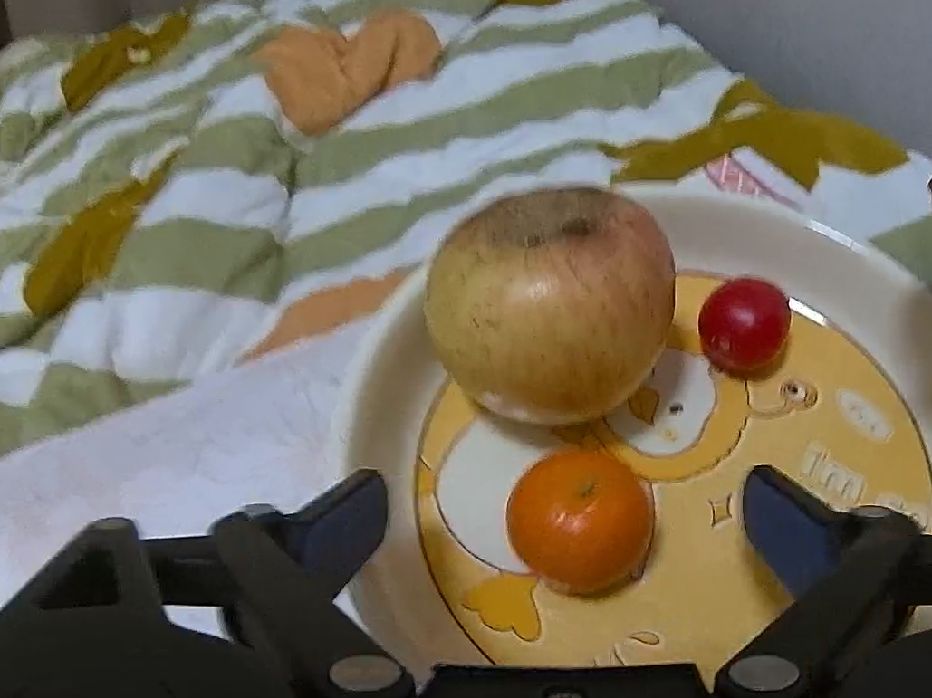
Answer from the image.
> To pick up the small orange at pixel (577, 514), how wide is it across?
Best guess: 0.038m.
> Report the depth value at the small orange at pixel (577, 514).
0.161m from the camera.
